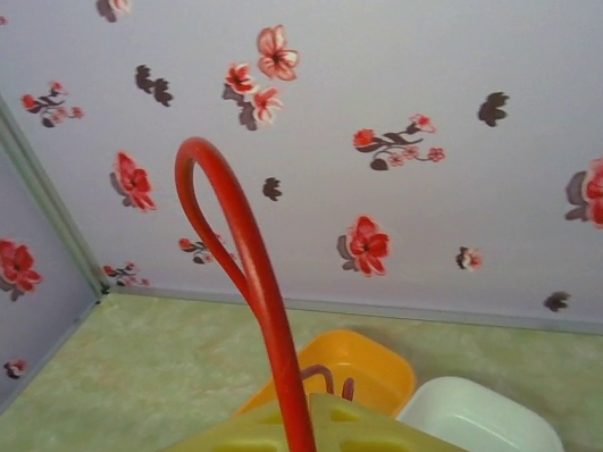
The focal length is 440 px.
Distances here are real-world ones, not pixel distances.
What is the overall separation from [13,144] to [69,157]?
0.320 ft

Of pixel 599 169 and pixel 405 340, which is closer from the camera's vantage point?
pixel 599 169

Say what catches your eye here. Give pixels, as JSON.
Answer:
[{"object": "red cable", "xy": [258, 276]}]

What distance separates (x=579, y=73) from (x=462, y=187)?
18.5cm

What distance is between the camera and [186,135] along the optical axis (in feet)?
2.27

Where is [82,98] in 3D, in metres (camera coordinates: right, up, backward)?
(-0.352, 0.205, -0.711)

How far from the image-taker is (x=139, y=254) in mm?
892

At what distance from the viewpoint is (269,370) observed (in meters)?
0.68

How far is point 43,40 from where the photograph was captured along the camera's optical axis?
26.48 inches

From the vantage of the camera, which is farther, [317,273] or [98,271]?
[98,271]

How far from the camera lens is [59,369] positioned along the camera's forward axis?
765 millimetres

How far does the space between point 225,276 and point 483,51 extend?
57.3 cm

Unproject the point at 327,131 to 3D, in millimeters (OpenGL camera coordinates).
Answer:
(36, 131, -617)

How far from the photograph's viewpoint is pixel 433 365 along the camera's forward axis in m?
0.63

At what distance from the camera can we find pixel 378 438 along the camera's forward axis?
2.75 inches

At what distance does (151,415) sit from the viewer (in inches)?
25.57

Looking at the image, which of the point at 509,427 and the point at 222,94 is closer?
the point at 509,427

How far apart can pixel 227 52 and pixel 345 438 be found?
0.60 m
